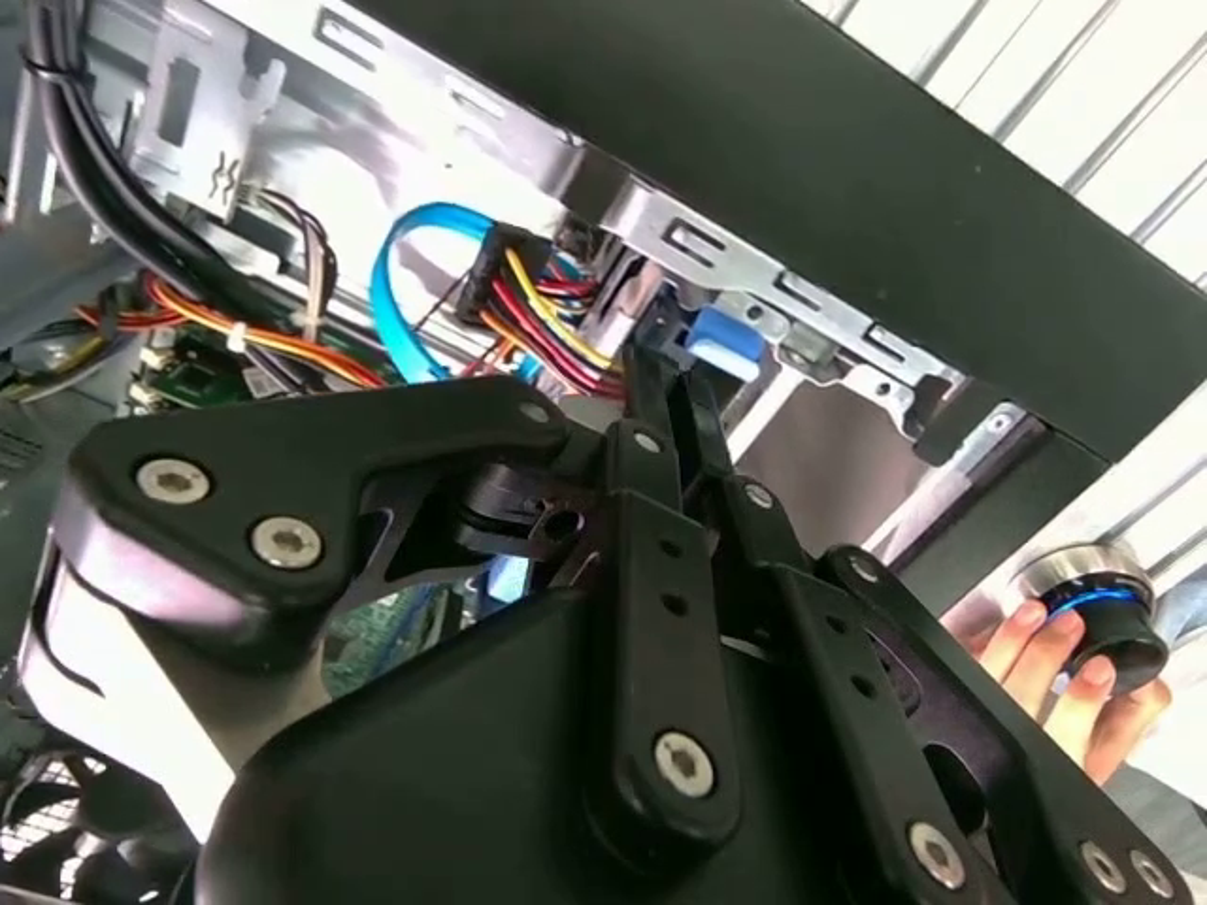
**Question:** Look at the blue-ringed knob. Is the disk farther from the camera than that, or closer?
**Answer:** closer

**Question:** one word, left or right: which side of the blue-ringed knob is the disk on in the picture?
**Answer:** left

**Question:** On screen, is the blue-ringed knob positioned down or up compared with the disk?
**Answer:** down

